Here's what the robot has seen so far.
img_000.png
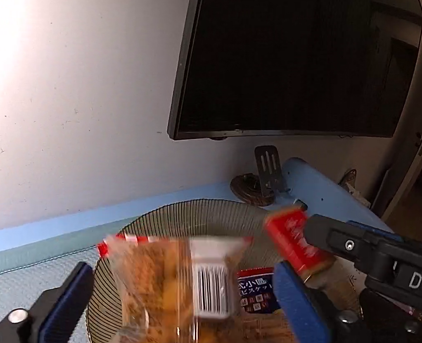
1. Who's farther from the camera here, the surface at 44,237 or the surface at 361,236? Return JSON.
{"estimate": "surface at 44,237"}
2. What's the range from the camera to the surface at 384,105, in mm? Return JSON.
{"estimate_mm": 540}
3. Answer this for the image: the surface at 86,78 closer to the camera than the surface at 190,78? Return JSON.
{"estimate": false}
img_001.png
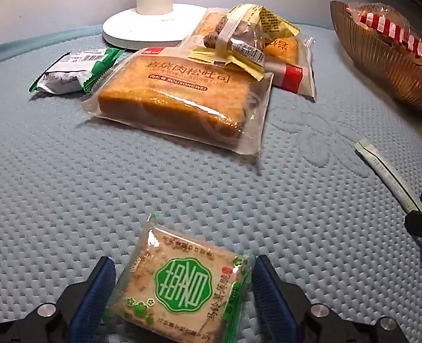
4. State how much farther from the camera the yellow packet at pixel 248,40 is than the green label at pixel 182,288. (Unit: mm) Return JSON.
{"estimate_mm": 83}
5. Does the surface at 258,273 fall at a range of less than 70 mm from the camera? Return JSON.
{"estimate": false}
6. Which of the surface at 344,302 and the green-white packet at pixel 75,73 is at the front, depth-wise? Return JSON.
{"estimate": "surface at 344,302"}
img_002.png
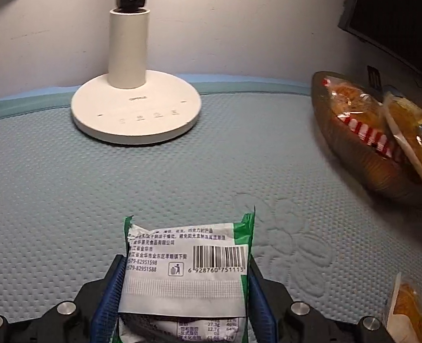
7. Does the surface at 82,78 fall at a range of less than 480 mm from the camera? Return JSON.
{"estimate": true}
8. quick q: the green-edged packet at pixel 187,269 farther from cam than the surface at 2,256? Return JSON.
{"estimate": false}
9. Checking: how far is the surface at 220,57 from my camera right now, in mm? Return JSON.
{"estimate_mm": 406}
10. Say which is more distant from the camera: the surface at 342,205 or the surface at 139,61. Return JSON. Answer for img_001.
{"estimate": "surface at 139,61"}
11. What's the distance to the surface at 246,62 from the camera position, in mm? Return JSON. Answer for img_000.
{"estimate_mm": 242}
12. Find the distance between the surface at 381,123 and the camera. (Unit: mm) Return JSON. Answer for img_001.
{"estimate_mm": 217}
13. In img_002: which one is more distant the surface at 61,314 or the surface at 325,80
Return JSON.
{"estimate": "surface at 325,80"}
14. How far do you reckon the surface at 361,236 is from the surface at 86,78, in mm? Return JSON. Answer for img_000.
{"estimate_mm": 297}
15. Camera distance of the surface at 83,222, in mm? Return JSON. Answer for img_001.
{"estimate_mm": 124}
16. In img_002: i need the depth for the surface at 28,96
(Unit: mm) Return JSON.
{"estimate_mm": 293}
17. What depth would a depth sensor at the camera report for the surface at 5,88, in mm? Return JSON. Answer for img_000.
{"estimate_mm": 197}
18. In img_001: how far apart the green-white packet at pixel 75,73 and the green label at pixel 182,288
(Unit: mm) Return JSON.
{"estimate_mm": 189}
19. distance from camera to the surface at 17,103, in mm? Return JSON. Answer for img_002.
{"estimate_mm": 253}
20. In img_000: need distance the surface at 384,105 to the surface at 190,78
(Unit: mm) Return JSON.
{"estimate_mm": 580}
